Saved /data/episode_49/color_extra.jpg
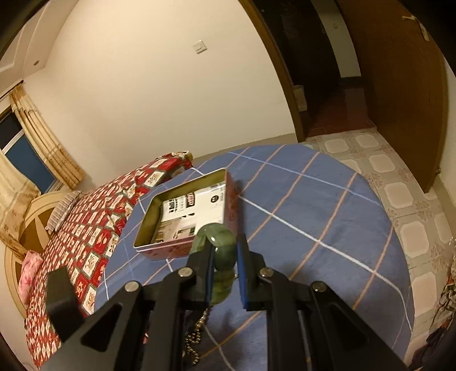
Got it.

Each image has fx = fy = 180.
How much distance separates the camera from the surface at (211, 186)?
Close to 14.6 in.
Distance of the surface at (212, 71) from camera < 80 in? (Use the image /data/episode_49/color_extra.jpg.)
Yes.
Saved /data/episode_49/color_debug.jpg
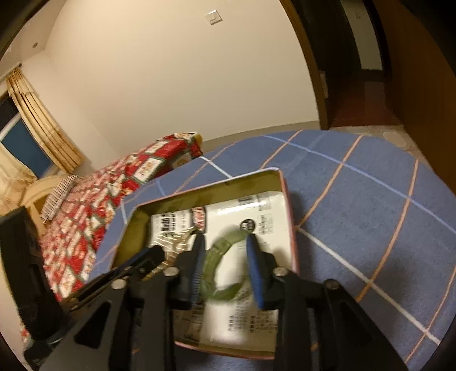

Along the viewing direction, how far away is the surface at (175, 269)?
Roughly 3.2 in.
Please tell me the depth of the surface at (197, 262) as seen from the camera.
That's 3.7 in.
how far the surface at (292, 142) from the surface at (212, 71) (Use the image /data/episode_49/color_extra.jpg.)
Somewhere around 35.0 in.
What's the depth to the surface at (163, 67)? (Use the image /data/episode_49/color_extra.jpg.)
I'd say 42.8 in.
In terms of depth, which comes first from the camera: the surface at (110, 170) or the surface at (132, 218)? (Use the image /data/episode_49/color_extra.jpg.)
Going with the surface at (132, 218).
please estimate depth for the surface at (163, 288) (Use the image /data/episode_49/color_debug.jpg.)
It's roughly 2.6 in from the lens.
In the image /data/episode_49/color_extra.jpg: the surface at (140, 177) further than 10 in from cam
Yes.
